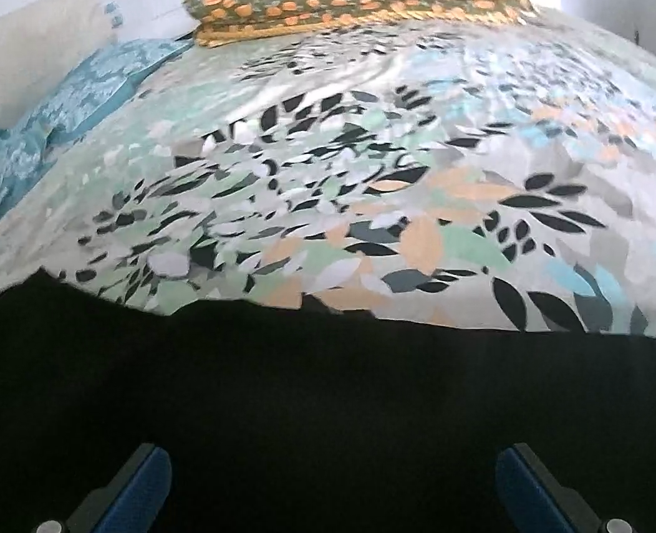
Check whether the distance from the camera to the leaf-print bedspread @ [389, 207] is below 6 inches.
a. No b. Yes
a
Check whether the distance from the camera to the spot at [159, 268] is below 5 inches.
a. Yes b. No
b
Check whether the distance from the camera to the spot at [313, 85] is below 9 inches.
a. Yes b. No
b
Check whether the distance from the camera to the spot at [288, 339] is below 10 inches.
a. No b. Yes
b
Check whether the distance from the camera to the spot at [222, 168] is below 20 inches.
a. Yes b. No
a
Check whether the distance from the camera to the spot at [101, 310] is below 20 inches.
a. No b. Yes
b
